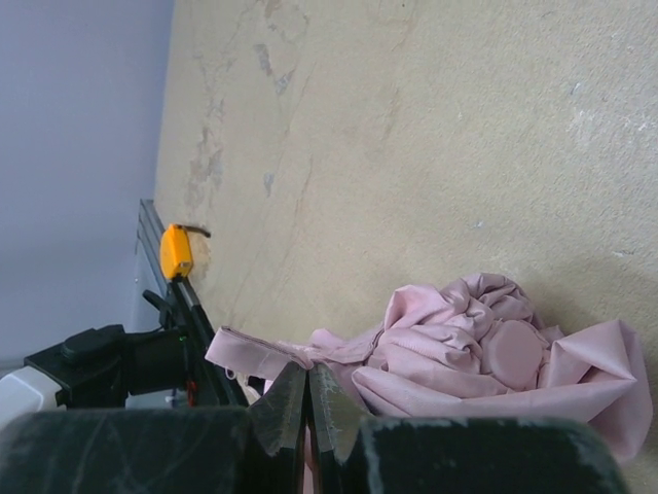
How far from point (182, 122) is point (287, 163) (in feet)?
0.882

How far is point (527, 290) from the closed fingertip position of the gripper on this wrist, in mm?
84

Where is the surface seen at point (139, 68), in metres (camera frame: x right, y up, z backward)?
(-0.249, 0.234, -0.577)

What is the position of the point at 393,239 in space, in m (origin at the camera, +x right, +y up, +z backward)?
(0.032, 0.004, -0.223)

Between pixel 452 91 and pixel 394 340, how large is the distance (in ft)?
0.366

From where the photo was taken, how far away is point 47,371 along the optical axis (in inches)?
14.91

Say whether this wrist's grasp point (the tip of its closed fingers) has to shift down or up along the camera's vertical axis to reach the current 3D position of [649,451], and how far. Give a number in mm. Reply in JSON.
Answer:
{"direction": "down", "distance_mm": 22}

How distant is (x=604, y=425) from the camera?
11.7 centimetres

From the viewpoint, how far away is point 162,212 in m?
0.609

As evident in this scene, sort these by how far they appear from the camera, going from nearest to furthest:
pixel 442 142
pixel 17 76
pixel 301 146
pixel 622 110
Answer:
pixel 622 110 < pixel 442 142 < pixel 301 146 < pixel 17 76

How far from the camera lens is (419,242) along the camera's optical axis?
8.17 inches

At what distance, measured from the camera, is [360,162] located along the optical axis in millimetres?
244

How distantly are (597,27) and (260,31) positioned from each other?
0.853 ft

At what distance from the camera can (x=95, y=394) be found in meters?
0.395

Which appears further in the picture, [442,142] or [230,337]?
[442,142]

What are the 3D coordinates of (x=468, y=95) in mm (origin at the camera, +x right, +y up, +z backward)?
(57, 62, -184)

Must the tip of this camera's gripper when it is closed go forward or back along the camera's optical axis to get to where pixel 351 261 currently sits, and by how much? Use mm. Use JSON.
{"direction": "forward", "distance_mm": 107}

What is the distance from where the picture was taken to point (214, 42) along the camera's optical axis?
0.425m

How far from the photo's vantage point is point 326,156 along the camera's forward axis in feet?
0.888

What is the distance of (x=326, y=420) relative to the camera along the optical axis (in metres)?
0.086

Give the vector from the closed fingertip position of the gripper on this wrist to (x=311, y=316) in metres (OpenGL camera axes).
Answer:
(-0.005, -0.007, -0.144)

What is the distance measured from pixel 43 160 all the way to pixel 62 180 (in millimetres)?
36

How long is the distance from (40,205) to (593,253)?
66.9 centimetres

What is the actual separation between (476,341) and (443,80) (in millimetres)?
117

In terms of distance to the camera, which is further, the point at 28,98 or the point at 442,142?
the point at 28,98

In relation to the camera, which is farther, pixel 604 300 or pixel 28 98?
pixel 28 98

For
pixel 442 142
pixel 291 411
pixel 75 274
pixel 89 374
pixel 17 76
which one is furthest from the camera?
pixel 75 274
